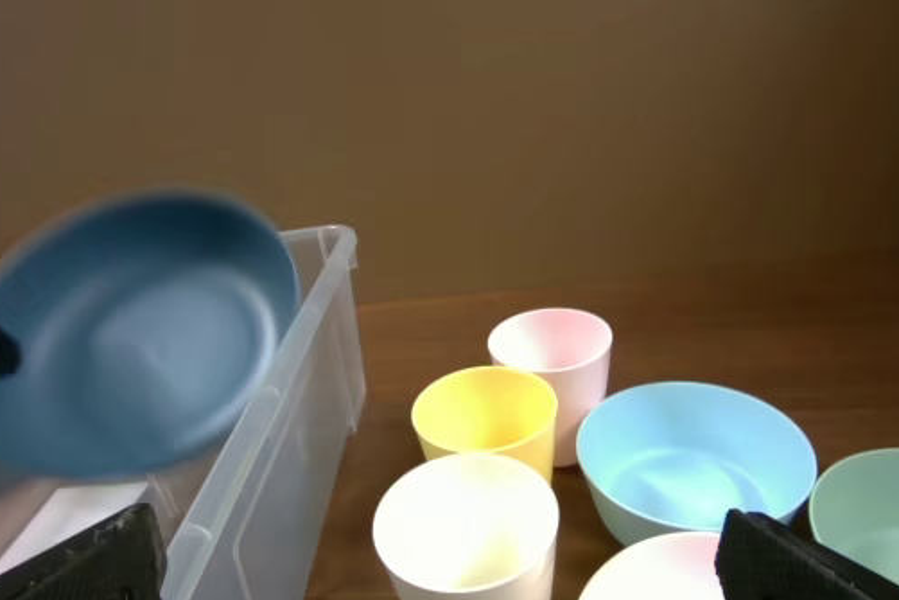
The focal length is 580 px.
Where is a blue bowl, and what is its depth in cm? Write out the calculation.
Location: (144, 297)
Edge pixels: (55, 475), (192, 192)
Size in the image = sqrt((192 - 55)^2 + (475 - 192)^2) = 314 px
Actual size ≈ 16.8 cm
Distance from the camera = focal length * actual size / size in the image = 580 * 16.8 / 314 = 31.0 cm
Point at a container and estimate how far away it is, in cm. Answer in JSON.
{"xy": [239, 500], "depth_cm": 19.9}
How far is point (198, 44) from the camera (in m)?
0.53
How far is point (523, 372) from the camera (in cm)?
32.3
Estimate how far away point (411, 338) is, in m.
0.56
